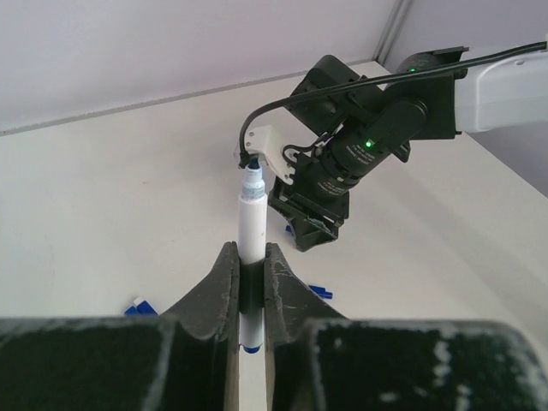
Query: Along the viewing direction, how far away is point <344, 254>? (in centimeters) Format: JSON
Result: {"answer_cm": 53.6}
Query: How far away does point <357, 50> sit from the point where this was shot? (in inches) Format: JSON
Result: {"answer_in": 36.6}
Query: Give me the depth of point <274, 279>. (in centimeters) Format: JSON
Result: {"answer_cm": 10.1}
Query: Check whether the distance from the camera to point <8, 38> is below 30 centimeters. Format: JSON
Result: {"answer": false}
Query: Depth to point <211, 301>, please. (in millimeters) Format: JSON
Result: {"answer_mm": 85}
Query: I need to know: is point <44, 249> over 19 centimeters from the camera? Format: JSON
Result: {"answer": true}
